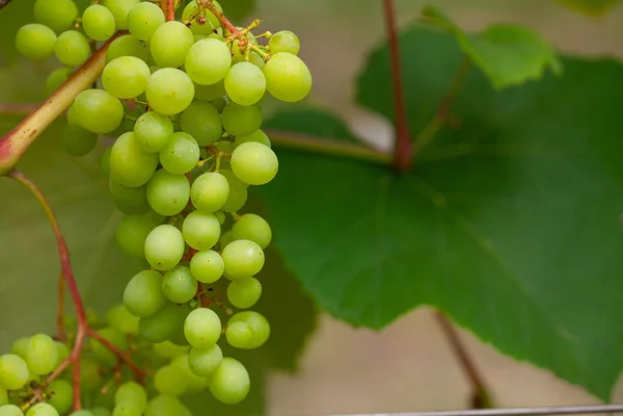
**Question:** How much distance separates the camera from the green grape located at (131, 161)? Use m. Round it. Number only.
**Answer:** 0.30

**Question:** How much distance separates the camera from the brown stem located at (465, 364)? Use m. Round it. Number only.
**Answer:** 0.54

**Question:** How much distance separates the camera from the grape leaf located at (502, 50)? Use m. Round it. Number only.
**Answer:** 0.46

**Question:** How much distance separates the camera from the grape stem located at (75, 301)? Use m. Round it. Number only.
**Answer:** 0.32

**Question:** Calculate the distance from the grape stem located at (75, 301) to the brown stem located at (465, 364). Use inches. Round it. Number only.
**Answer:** 11

